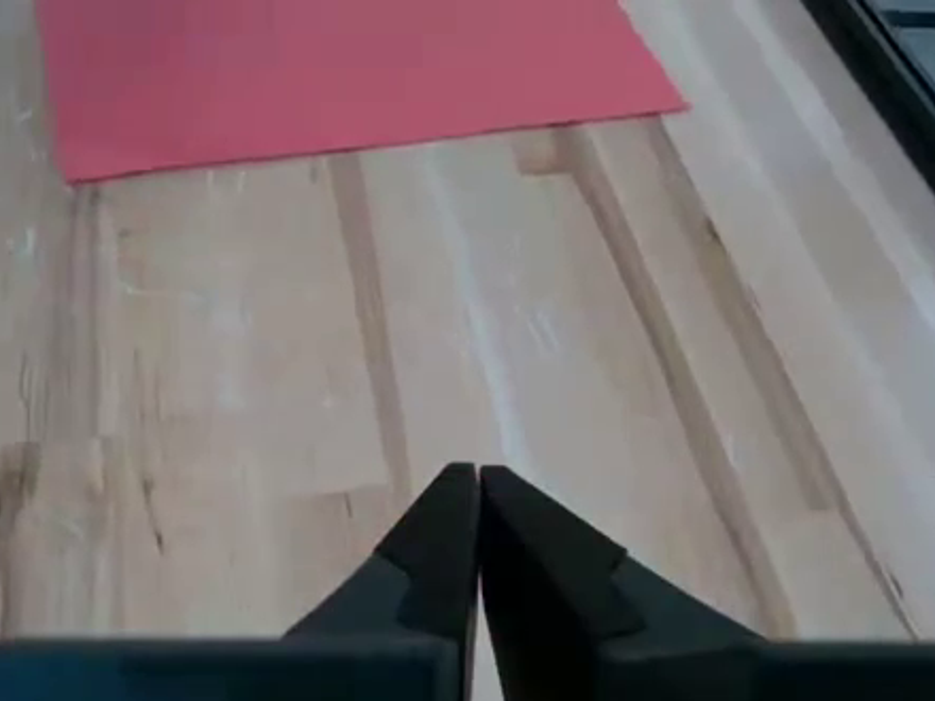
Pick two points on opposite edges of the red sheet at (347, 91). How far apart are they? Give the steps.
Real size ≈ 30.9 cm
Edge pixels: (49, 91), (676, 91)
Apparent size = 676 - 49 = 627 px
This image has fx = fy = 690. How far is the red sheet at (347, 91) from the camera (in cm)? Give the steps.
Distance from the camera = focal length × real size / apparent size = 690 × 30.9 / 627 = 34.0 cm
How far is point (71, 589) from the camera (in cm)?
20.7
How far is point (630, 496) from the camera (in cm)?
25.1
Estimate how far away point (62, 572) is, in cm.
20.9
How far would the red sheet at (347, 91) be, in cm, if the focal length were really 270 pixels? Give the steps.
Distance from the camera = focal length × real size / apparent size = 270 × 30.9 / 627 = 13.3 cm
